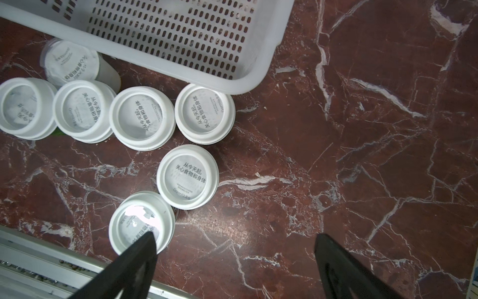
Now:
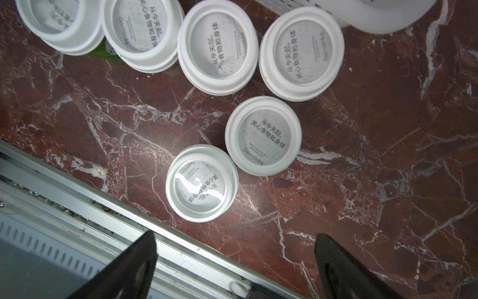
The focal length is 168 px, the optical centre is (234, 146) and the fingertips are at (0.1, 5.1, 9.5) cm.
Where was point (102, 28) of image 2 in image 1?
[54, 119]
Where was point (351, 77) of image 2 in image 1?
[267, 113]
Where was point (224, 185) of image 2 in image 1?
[159, 223]
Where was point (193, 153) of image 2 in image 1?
[129, 201]
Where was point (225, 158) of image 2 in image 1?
[159, 200]
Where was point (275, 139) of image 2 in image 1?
[197, 176]
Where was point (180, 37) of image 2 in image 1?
[109, 117]
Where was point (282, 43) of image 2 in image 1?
[188, 106]
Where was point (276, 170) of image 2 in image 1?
[201, 202]
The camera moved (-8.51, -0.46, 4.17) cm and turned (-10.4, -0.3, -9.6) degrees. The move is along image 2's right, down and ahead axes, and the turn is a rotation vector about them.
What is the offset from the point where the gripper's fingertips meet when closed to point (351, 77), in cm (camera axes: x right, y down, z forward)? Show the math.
Same point in image 1: (267, 113)
Lens distortion: small
Without the rotation = (267, 113) rotated by (10.4, 0.3, 9.6) degrees = (278, 86)
Shift in x = 278 - 351 = -73 px
Pixels from centre = 278 - 234 = 44 px
Depth = (focal length * move right - pixels from centre * move ahead) / shift = (168 * (-8.51) - 44 * 4.17) / (-73) = (-1429.68 - 183.48) / (-73) = -1613.16 / (-73) = 22.1 cm
Right of the camera: about 15.4 cm
Down from the camera: about -8.5 cm
From the fingertips = (right, down, depth) - fingertips = (15.4, -8.5, 22.1) - (0.1, 5.1, 9.5) = (15.3, -13.6, 12.6) cm
Would closing now pinch that exact spot? no
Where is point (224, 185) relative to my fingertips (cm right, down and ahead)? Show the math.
Same point in image 1: (159, 223)
Lens distortion: small
Without the rotation = (159, 223) rotated by (10.4, 0.3, 9.6) degrees = (156, 176)
Shift in x = 156 - 224 = -68 px
Pixels from centre = 156 - 234 = -78 px
Depth = (focal length * move right - pixels from centre * move ahead) / shift = (168 * (-8.51) - (-78) * 4.17) / (-68) = (-1429.68 - (-325.26)) / (-68) = -1104.42 / (-68) = 16.2 cm
Right of the camera: about -1.0 cm
Down from the camera: about 3.4 cm
From the fingertips = (right, down, depth) - fingertips = (-1.0, 3.4, 16.2) - (0.1, 5.1, 9.5) = (-1.1, -1.7, 6.7) cm
Would closing now pinch that exact spot? no
